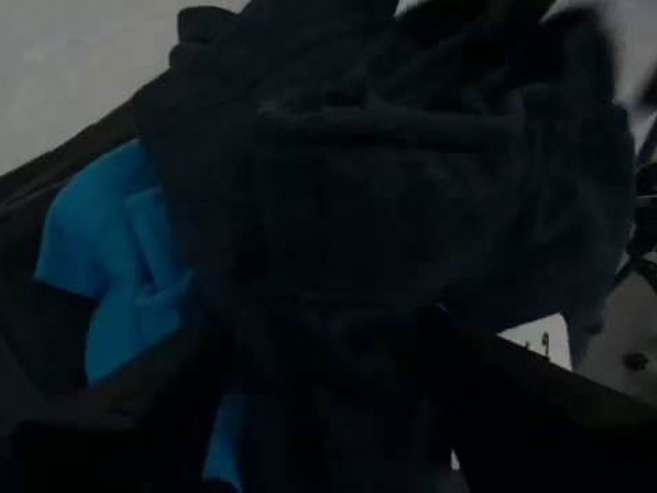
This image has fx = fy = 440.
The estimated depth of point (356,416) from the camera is 98 millimeters.
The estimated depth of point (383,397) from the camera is 99 millimeters.
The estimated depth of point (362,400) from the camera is 99 millimeters.
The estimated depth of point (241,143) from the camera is 100 millimeters.
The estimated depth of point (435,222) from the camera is 99 millimeters.
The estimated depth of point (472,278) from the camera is 109 millimeters.
